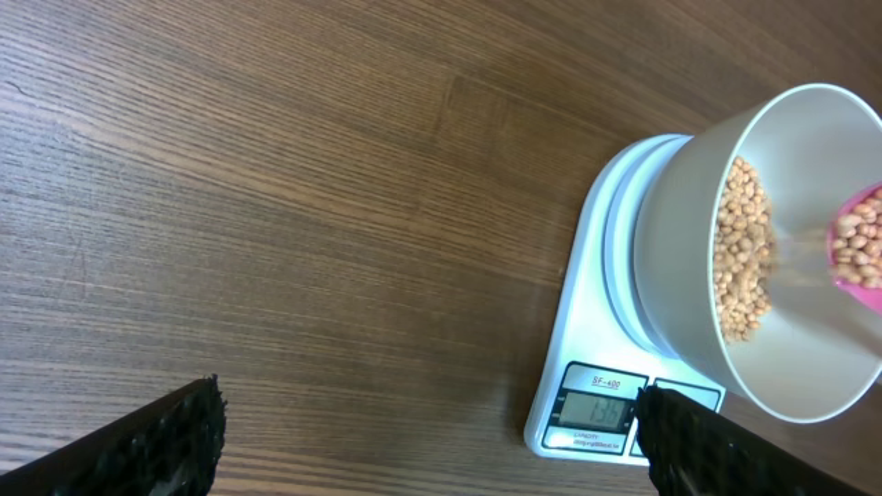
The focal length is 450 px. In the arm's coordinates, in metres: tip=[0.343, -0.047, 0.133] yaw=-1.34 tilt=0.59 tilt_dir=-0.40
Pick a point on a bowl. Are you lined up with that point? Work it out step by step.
Bowl: pixel (804, 369)
Where the gripper would land: (337, 316)
Gap right in the image ~ 0.244 m
Gap up in the image ~ -0.031 m
Image right, in the arm's axes = (cos(yaw), sin(yaw)) = (cos(-1.34), sin(-1.34)) = (0.229, -0.973)
Image up, in the arm's axes = (-sin(yaw), cos(yaw)) = (0.973, 0.229)
Move = gap right * image right + gap up * image up = 0.244 * (0.229, -0.973) + (-0.031) * (0.973, 0.229) = (0.026, -0.245) m
Goal = tip + move = (0.343, -0.047) + (0.026, -0.245) = (0.369, -0.292) m
Length of the move = sqrt(0.026**2 + (-0.245)**2) = 0.246 m
Lined up (within 0.02 m)? 0.246 >= 0.02, so no
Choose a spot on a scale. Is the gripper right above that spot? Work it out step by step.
Scale: pixel (611, 357)
Where the gripper would land: (337, 316)
Gap right in the image ~ 0.160 m
Gap up in the image ~ -0.029 m
Image right, in the arm's axes = (cos(yaw), sin(yaw)) = (cos(-1.34), sin(-1.34)) = (0.229, -0.973)
Image up, in the arm's axes = (-sin(yaw), cos(yaw)) = (0.973, 0.229)
Move = gap right * image right + gap up * image up = 0.160 * (0.229, -0.973) + (-0.029) * (0.973, 0.229) = (0.008, -0.162) m
Goal = tip + move = (0.343, -0.047) + (0.008, -0.162) = (0.351, -0.209) m
Length of the move = sqrt(0.008**2 + (-0.162)**2) = 0.162 m
Lined up (within 0.02 m)? 0.162 >= 0.02, so no
